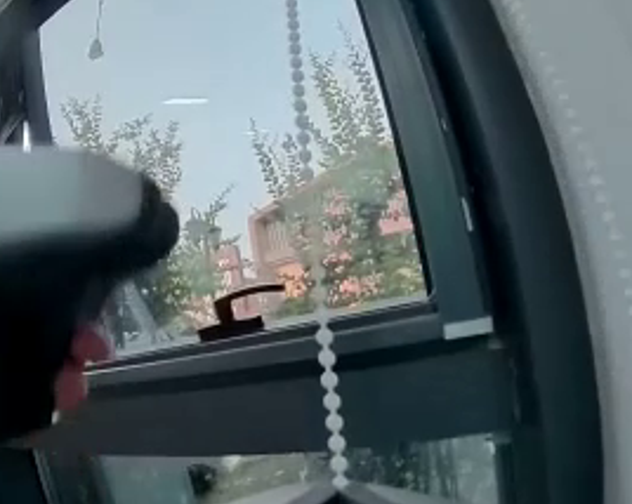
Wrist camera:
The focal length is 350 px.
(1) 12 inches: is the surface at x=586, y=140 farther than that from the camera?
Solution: No.
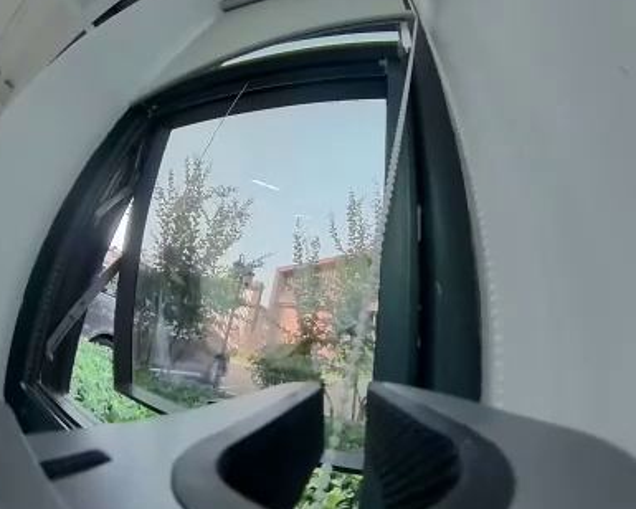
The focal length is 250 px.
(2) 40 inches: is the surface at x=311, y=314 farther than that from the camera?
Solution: No.
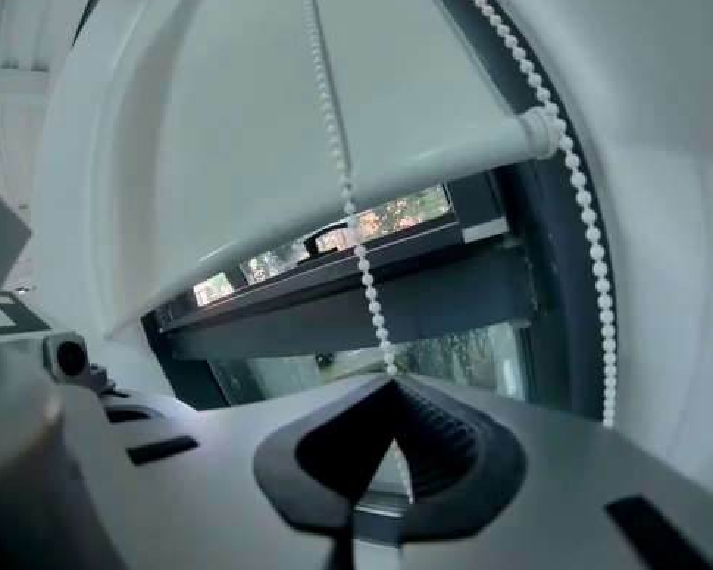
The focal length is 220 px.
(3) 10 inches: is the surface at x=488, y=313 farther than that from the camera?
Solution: No.
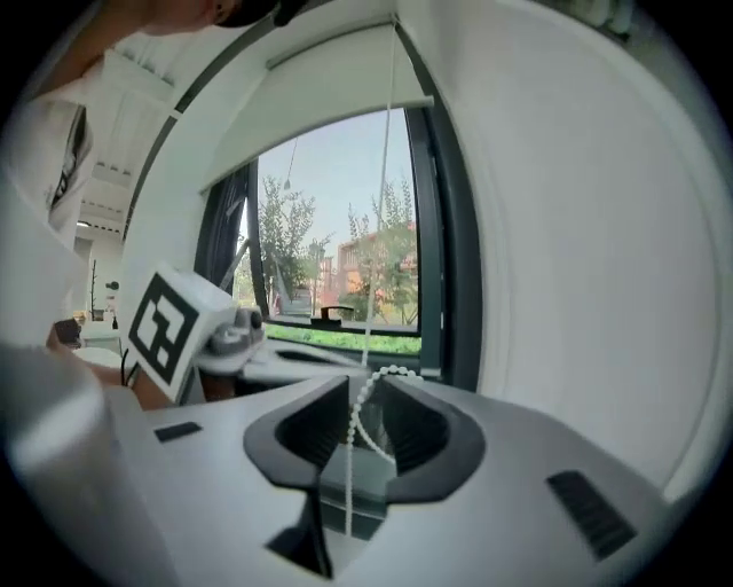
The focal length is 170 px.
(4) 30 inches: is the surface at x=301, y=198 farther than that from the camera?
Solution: No.
